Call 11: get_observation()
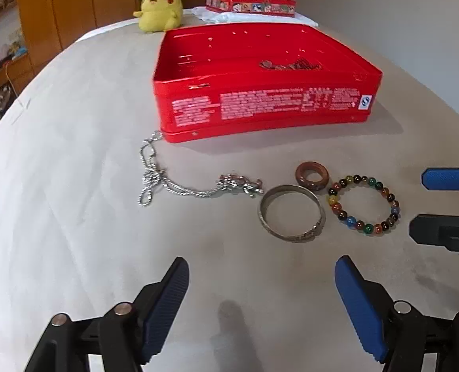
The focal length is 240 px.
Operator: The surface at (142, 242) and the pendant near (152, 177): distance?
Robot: 61 mm
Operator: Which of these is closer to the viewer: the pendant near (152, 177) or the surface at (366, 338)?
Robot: the surface at (366, 338)
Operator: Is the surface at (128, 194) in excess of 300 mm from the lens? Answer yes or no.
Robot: no
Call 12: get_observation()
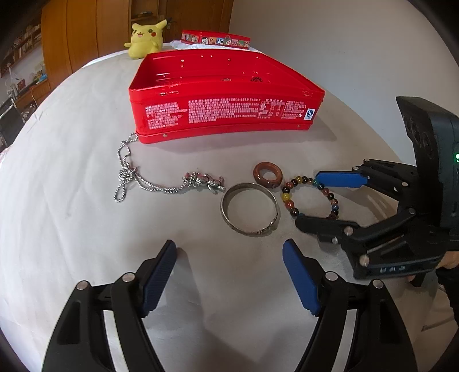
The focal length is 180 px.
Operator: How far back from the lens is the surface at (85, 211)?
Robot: 120 mm
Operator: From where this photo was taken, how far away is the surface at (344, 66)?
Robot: 703 mm
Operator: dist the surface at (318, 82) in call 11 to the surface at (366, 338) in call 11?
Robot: 217 mm
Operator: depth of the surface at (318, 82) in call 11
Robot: 209 mm
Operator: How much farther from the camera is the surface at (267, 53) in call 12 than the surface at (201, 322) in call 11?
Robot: 1171 mm
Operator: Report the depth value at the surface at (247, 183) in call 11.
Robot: 194 mm
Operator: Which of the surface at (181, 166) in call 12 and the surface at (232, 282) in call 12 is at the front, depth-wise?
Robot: the surface at (232, 282) in call 12
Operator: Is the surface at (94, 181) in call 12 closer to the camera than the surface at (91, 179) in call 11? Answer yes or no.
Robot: yes
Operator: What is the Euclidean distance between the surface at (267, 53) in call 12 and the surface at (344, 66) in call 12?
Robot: 910 mm
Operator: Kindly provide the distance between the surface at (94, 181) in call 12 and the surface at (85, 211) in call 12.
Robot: 34 mm
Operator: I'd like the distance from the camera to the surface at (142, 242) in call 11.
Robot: 164 mm
